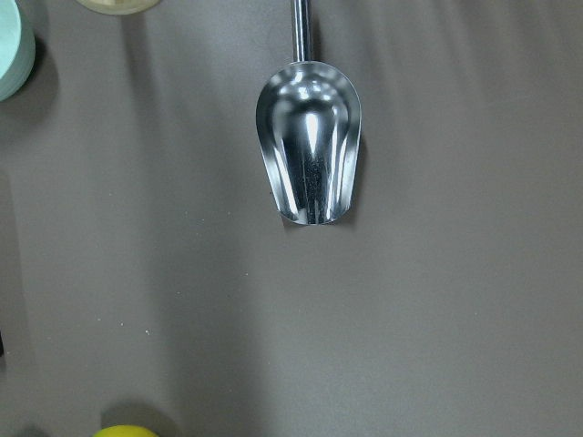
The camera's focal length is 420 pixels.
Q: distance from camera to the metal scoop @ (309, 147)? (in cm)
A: About 38.6 centimeters.
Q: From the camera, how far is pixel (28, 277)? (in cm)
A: Close to 43.0 centimeters.
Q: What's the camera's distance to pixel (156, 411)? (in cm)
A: I'd estimate 40.7 centimeters.
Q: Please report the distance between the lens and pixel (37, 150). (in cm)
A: Its depth is about 44.1 centimeters.
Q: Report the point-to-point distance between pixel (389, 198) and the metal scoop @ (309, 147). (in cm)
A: Looks like 9.4 centimeters.
